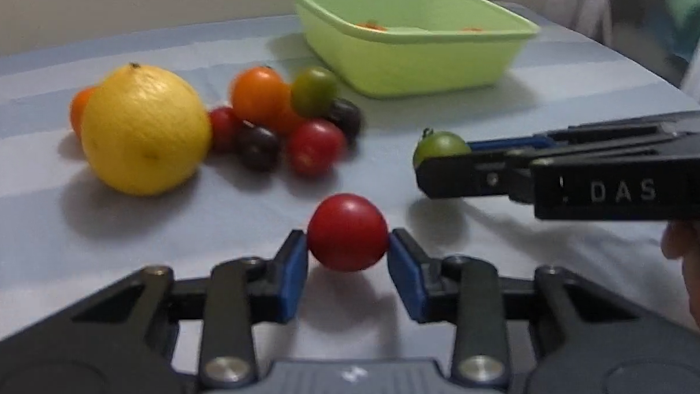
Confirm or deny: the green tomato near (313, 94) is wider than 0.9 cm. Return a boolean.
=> True
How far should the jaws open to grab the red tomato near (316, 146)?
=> It's about 3.0 cm across.
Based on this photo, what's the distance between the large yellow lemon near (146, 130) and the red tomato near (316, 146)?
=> About 8.1 cm, straight-line.
